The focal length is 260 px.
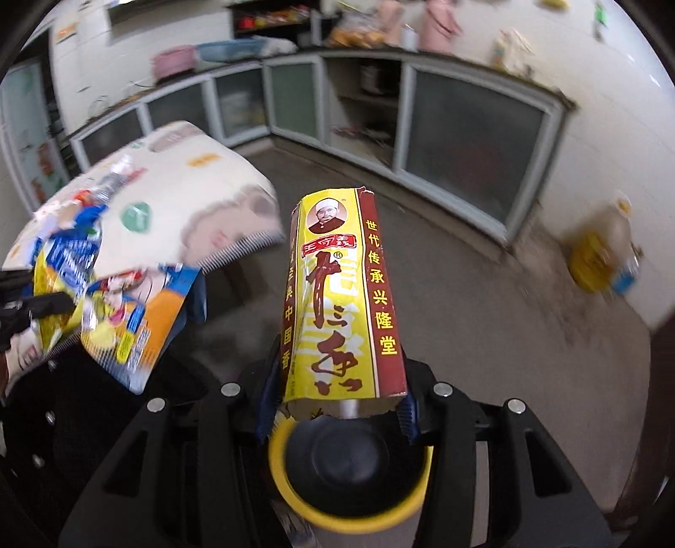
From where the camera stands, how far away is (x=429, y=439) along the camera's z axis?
6.3 cm

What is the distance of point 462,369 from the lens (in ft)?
2.20

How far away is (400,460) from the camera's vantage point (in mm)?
412

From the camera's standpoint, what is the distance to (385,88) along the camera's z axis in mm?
1133

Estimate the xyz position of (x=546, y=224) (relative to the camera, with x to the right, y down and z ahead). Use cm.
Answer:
(115.7, -27.9, 107.1)

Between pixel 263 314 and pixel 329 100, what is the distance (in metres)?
1.15

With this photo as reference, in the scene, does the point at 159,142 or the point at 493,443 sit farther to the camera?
the point at 159,142

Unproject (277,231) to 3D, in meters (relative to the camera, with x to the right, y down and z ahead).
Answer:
(-0.092, -0.065, 0.385)

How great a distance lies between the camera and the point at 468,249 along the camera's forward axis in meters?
1.00

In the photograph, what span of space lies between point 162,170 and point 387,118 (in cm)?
151.1

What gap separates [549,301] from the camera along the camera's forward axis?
802 millimetres

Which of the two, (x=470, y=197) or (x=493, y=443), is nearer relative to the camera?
(x=493, y=443)

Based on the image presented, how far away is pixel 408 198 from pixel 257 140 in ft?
4.11

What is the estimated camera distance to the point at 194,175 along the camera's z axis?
37.1 cm

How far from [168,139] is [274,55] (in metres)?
1.12

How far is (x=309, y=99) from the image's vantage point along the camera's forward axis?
122.3 centimetres

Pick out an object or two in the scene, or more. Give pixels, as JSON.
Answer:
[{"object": "snack bags", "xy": [127, 321]}, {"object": "oil bottle", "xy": [603, 248]}]

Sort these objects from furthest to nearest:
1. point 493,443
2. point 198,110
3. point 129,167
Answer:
point 198,110, point 129,167, point 493,443
